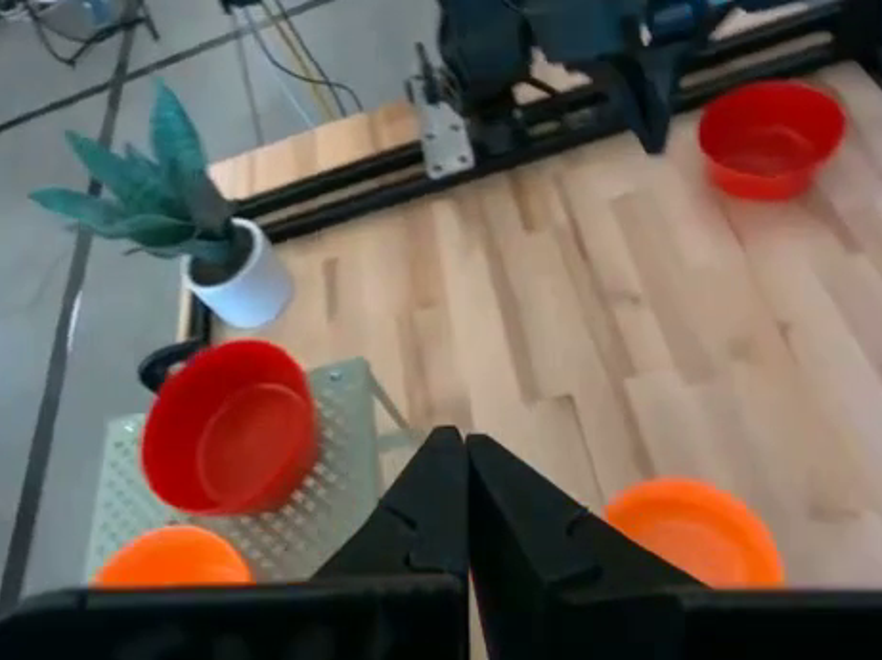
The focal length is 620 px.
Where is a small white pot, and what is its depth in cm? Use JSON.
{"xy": [245, 299], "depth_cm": 65.9}
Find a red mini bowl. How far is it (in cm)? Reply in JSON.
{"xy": [773, 125], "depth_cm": 60.7}
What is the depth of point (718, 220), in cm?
58.0
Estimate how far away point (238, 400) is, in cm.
46.0
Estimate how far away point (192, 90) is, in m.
2.879
